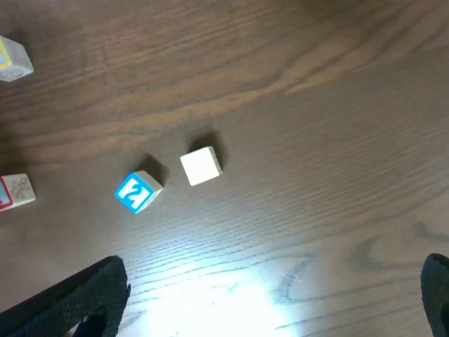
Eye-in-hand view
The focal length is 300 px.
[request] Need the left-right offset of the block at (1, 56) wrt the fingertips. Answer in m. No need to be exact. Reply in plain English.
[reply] 0.25 m to the left, more or less.
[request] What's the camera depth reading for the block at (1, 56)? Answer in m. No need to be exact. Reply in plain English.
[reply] About 0.28 m.
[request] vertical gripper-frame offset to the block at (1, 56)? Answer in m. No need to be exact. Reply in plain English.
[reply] Offset is 0.05 m up.
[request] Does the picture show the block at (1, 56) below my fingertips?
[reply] No.
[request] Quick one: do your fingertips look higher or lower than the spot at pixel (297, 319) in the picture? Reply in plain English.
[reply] In the picture, the fingertips appear higher than the spot at pixel (297, 319).
